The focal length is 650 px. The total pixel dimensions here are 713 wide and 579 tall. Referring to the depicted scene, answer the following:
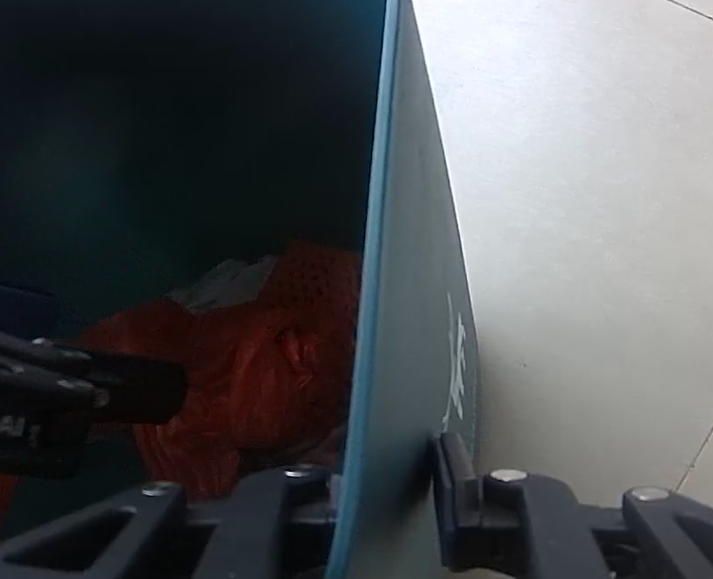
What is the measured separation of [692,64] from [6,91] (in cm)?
42.6

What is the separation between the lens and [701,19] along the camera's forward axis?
1.360 ft

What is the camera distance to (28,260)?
25.9 cm

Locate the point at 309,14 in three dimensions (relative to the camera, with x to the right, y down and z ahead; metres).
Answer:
(-0.016, -0.084, 0.188)

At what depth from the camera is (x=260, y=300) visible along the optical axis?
314mm

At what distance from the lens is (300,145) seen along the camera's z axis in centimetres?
25.2

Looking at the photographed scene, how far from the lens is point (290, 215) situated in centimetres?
30.0

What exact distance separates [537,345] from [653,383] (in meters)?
0.07

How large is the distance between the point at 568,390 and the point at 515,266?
8.2 centimetres

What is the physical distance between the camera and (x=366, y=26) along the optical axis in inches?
7.21

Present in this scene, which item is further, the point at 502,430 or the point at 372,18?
the point at 502,430

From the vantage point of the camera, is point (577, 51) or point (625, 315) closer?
point (625, 315)

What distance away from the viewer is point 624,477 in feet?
1.05

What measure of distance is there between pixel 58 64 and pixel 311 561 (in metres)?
0.20

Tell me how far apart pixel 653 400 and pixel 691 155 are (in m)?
0.17

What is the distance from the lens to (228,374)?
0.29 metres

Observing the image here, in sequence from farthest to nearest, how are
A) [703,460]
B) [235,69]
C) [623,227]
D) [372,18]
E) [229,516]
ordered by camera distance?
[623,227] > [703,460] > [235,69] > [372,18] > [229,516]

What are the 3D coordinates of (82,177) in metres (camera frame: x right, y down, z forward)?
(-0.117, -0.047, 0.256)

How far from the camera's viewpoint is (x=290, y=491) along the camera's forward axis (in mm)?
101

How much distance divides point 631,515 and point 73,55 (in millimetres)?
225

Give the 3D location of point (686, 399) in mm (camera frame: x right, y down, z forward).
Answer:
(181, 62, 323)

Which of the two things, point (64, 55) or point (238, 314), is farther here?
point (238, 314)

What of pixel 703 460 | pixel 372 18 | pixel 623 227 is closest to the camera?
pixel 372 18
